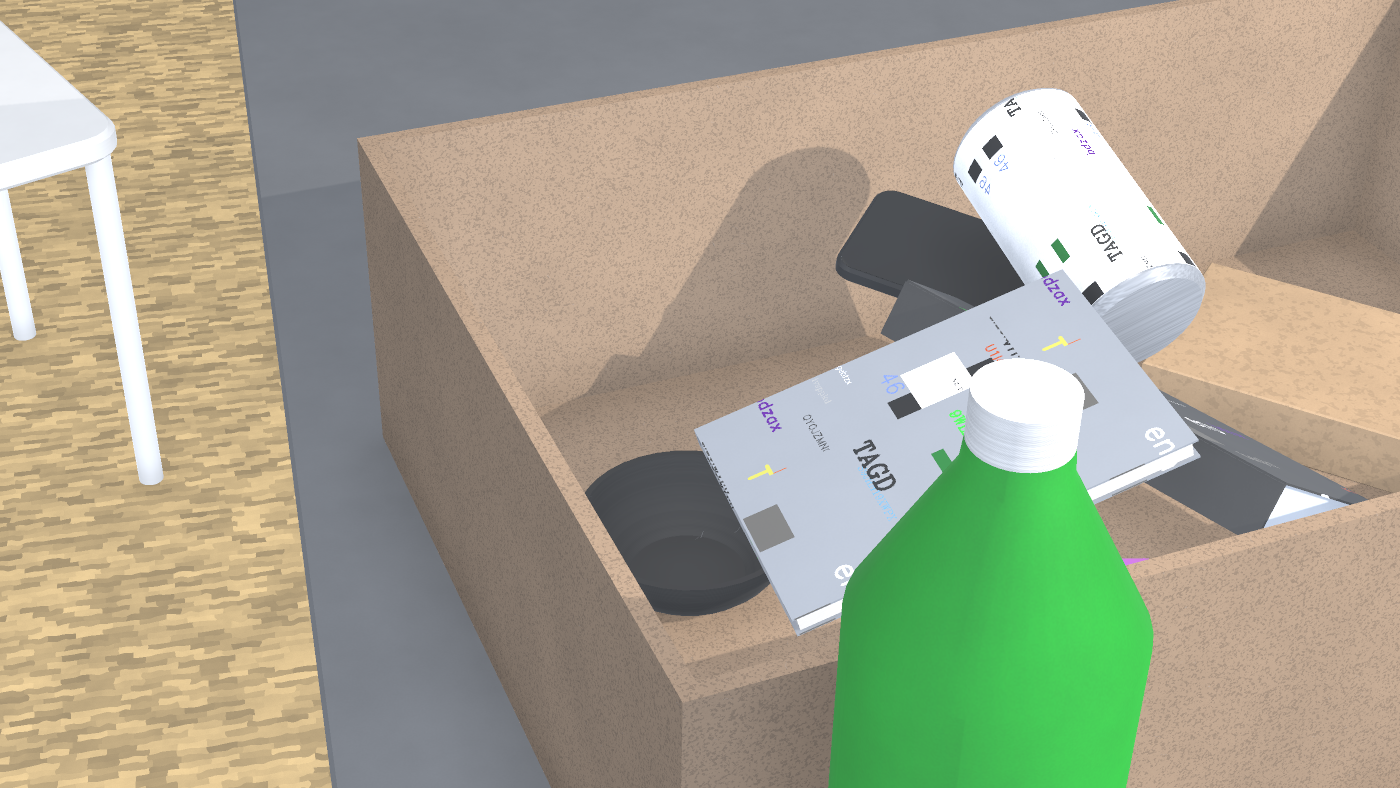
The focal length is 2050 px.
the surface at (891,395) depth from viewpoint: 854 millimeters
dist the surface at (903,693) to the can at (1077,216): 387 millimeters
the book at (907,426) ↔ the bowl at (678,533) distance: 170 millimeters
